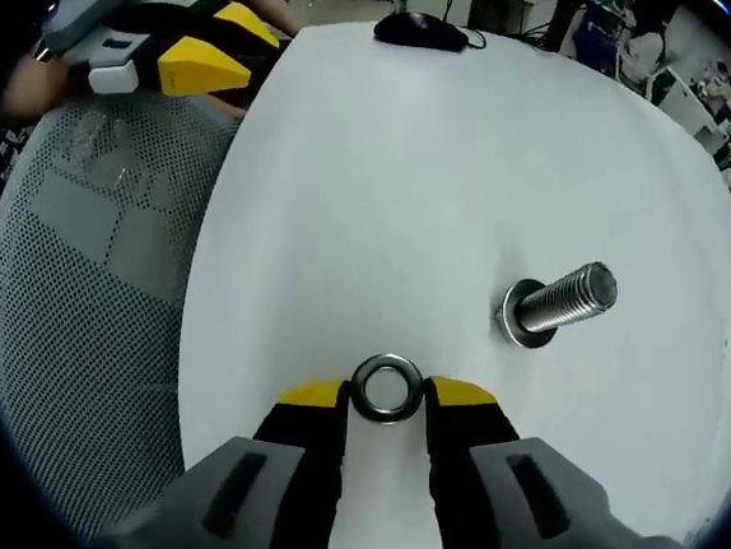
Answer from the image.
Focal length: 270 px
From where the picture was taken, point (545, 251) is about 0.14 m away.
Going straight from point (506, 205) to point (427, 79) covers 0.15 m.
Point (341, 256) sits 0.15 m from the camera.
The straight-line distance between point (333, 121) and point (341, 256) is 0.12 m.
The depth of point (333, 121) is 0.19 m.
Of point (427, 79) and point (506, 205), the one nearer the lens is point (506, 205).
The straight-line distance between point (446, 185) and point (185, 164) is 0.19 m.
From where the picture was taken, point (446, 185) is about 0.16 m away.
